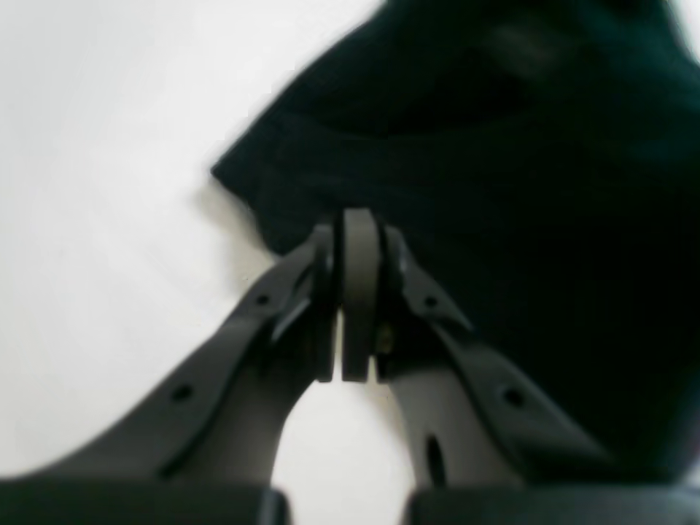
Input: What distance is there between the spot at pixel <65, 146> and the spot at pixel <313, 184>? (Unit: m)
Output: 0.150 meters.
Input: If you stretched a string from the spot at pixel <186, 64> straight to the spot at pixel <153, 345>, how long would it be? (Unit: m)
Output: 0.154 meters.
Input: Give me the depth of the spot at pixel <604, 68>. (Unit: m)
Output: 0.183 meters.
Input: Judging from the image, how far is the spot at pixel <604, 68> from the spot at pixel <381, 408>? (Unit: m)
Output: 0.190 meters.
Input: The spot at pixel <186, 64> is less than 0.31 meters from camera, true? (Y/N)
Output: Y.
